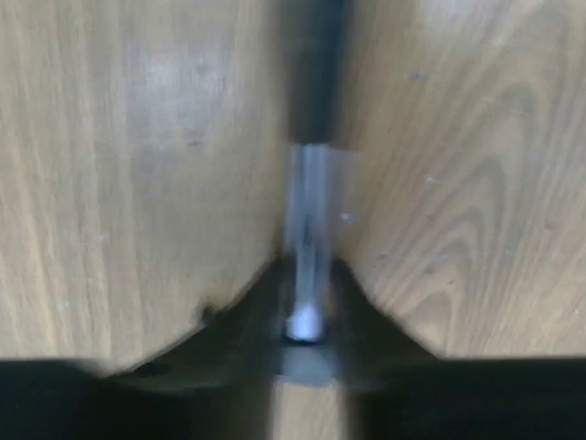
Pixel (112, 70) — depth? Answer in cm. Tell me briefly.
The distance between the lens and pixel (112, 70) is 12.1 cm.
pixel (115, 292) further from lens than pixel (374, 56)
yes
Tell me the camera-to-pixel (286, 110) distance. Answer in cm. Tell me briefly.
Pixel (286, 110) has a depth from the camera of 12.3 cm.
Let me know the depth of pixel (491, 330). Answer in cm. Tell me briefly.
The depth of pixel (491, 330) is 16.0 cm.
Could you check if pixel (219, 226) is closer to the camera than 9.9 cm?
no
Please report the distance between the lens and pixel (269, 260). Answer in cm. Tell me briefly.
Along the camera's viewing axis, pixel (269, 260) is 15.0 cm out.
